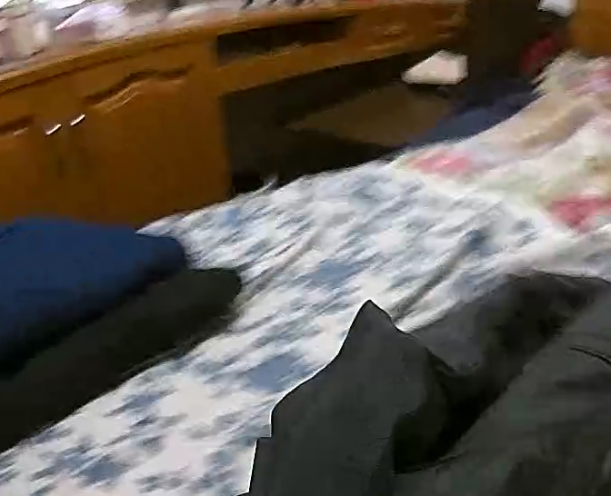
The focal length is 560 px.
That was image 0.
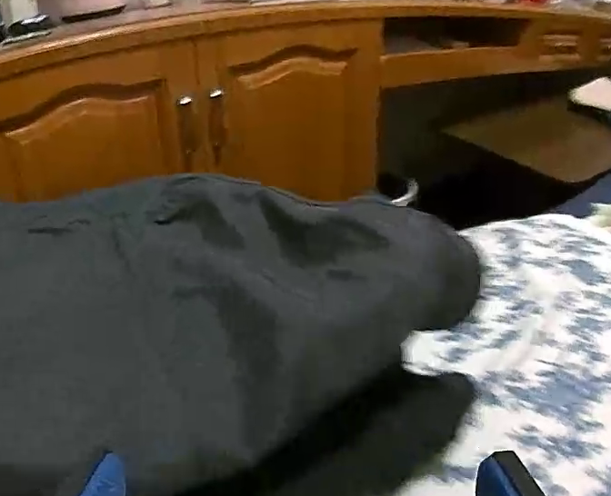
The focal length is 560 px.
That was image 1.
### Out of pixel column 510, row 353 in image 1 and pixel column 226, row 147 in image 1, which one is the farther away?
pixel column 226, row 147 in image 1

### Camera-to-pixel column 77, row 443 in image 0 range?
~404mm

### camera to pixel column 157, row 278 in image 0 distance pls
~526mm

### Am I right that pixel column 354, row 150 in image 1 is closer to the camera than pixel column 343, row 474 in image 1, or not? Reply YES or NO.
NO

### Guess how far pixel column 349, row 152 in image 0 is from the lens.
~1337mm

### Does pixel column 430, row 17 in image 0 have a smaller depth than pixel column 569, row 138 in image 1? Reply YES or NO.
NO

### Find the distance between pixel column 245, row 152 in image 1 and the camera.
~974mm

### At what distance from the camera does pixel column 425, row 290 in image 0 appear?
~592mm

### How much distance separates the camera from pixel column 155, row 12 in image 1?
~885mm

